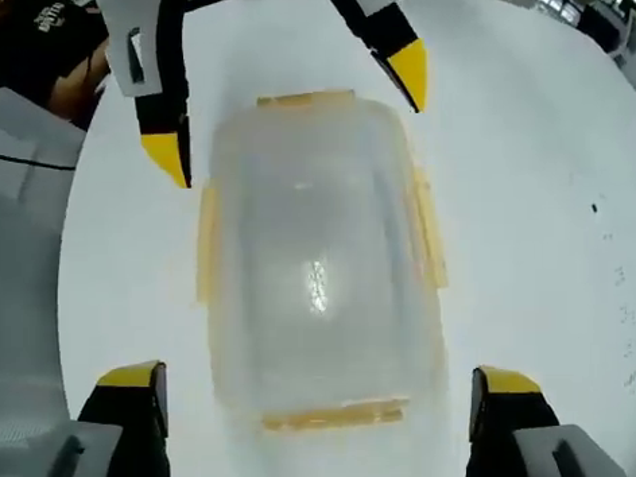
Query: If I'm looking through this camera, how far away is pixel column 468, row 205? Measure in m.
Result: roughly 0.21 m
Query: If I'm looking through this camera, how far away is pixel column 426, row 31? Measure in m.
Result: roughly 0.29 m
Query: If I'm looking through this camera, how far away is pixel column 264, row 465? Measure in m.
Result: roughly 0.15 m
Query: If I'm looking through this camera, how far away is pixel column 315, row 472? Measure in m.
Result: roughly 0.15 m
Query: If I'm looking through this camera, how far away is pixel column 251, row 4? Measure in m.
Result: roughly 0.34 m
Query: If I'm looking through this camera, how far away is pixel column 532, row 125? Measure in m.
Result: roughly 0.24 m
Query: Please determine how far apart pixel column 426, row 31 and pixel column 264, row 465 are. Measure in m.
Result: roughly 0.50 m
Query: Based on this photo, what's the distance between pixel column 152, row 143 and pixel column 315, row 472? Measure in m.
Result: roughly 0.23 m
